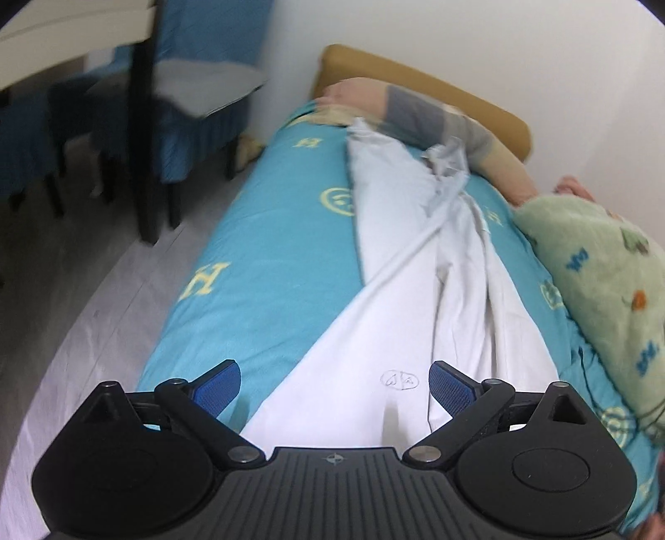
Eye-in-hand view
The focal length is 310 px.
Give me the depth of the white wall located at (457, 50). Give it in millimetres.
About 778 mm

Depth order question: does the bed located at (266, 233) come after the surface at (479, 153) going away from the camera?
No

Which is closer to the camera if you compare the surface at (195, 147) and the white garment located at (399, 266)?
The white garment located at (399, 266)

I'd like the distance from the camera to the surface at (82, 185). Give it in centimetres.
About 85.2 cm

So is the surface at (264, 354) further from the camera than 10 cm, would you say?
Yes

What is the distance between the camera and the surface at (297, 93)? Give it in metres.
About 1.000 m

